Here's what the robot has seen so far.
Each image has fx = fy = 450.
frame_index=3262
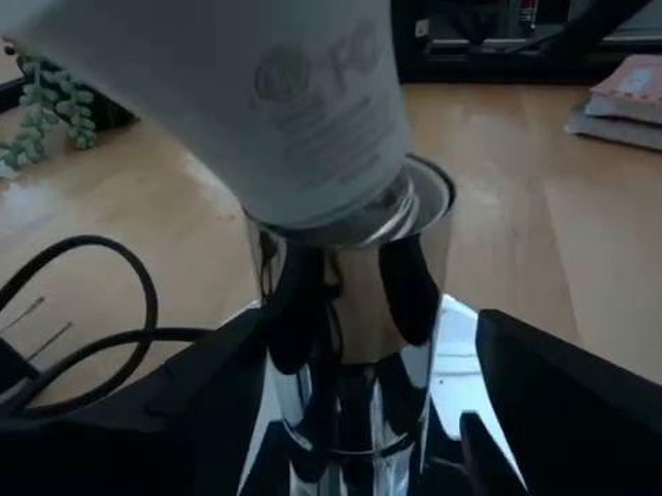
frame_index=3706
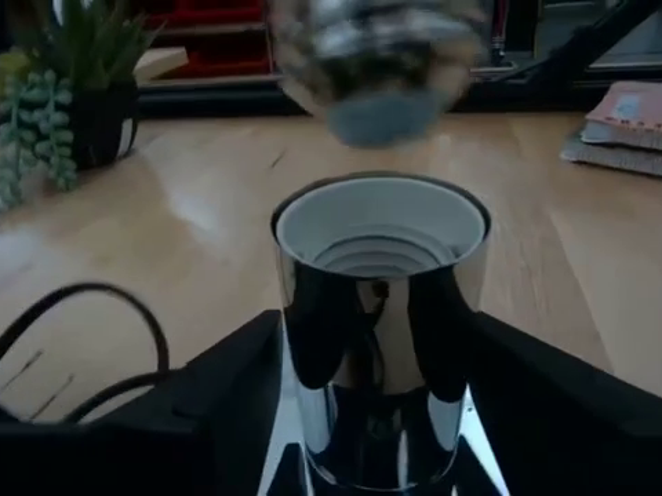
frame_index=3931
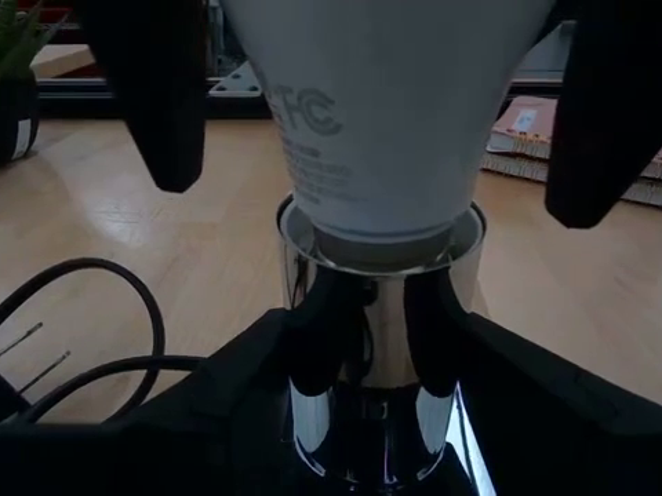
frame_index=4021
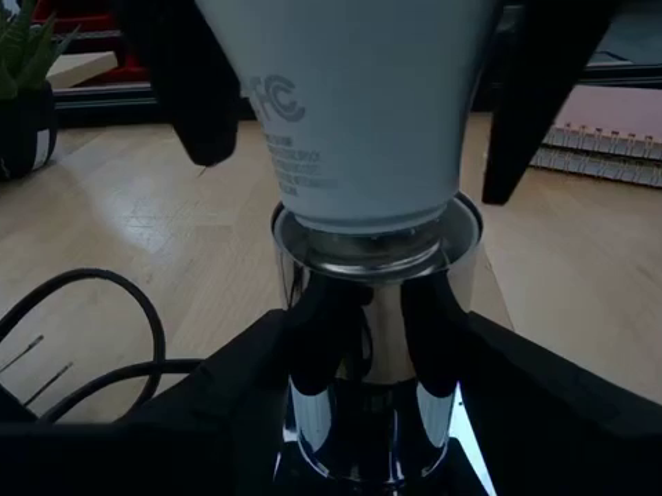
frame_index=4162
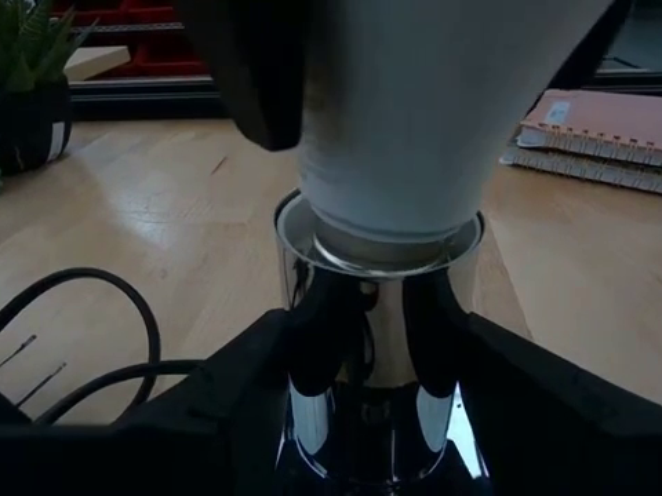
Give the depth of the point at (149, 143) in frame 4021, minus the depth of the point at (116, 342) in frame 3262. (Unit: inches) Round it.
8
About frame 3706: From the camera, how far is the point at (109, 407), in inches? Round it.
6
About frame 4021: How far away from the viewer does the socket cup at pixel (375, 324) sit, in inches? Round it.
3
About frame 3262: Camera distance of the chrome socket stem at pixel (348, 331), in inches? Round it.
3
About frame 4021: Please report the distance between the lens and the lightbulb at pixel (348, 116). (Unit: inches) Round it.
3
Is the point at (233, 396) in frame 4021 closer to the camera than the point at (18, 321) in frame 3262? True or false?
true
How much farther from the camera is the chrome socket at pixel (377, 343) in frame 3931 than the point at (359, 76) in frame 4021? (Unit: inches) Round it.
1
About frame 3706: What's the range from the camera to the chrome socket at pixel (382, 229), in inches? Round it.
4
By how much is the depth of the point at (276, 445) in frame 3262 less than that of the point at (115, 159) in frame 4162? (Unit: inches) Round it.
9
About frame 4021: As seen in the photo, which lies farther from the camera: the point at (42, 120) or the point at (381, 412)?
point at (42, 120)
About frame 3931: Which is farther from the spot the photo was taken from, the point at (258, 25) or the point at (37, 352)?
point at (37, 352)
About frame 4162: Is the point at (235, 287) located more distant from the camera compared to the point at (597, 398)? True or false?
true
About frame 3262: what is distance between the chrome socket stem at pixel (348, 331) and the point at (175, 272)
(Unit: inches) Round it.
5
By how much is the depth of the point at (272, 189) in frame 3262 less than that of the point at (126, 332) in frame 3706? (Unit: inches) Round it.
4
